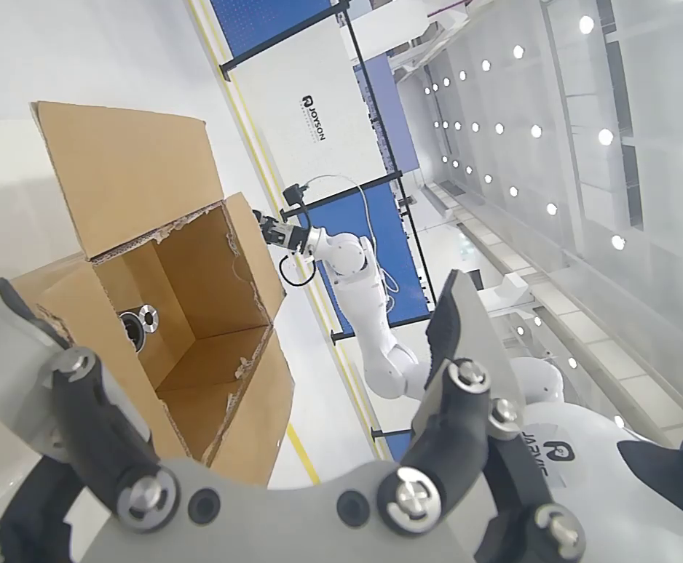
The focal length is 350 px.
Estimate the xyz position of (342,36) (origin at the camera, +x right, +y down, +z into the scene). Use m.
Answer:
(0.025, -1.960, 2.674)

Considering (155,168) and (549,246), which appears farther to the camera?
(549,246)

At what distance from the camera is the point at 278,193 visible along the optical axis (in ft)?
10.411

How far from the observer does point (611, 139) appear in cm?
508.1

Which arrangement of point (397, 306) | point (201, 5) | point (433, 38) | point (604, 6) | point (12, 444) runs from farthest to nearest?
1. point (433, 38)
2. point (604, 6)
3. point (397, 306)
4. point (201, 5)
5. point (12, 444)

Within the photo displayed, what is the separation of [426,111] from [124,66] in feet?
23.324

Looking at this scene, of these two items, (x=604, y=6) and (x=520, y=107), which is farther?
(x=520, y=107)

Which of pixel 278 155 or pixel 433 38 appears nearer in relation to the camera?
pixel 278 155

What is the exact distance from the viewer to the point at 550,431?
0.507m

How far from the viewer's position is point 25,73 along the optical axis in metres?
0.966

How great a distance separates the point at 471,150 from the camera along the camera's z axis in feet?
25.696

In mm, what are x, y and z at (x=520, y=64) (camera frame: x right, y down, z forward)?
(2991, -3606, 5959)

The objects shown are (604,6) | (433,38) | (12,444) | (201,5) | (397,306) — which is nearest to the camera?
(12,444)

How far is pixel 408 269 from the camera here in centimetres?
346.4

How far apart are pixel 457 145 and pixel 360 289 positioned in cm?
799.0

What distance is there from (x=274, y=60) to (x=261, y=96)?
29.6 centimetres

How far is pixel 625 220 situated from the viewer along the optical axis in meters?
5.409

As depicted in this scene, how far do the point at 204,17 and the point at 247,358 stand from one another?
3263mm

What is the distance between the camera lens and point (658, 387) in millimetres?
5216

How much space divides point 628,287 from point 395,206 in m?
4.669

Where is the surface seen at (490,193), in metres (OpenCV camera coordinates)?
(3.207, -1.911, 8.015)

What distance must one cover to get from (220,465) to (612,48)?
6.280 meters

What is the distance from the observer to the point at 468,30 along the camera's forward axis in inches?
259.54
